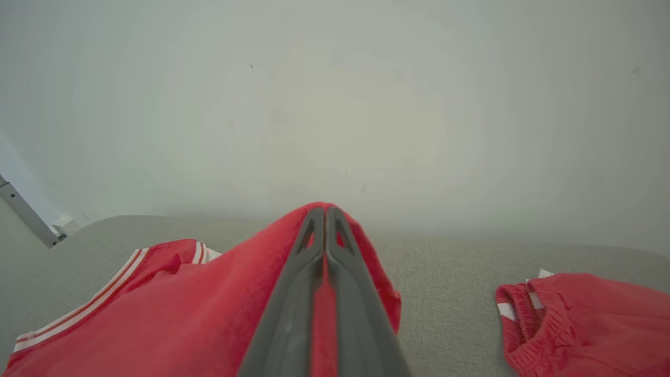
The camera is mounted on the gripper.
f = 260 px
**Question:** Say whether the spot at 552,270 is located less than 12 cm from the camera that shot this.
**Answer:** no

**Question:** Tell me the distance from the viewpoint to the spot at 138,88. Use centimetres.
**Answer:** 47.3 cm

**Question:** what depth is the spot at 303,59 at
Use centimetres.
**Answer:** 38.9 cm

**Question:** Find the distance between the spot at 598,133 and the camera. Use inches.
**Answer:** 14.0 in

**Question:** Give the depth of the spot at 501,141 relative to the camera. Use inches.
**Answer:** 15.5 in

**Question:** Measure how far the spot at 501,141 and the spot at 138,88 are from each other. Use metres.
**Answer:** 0.643 m

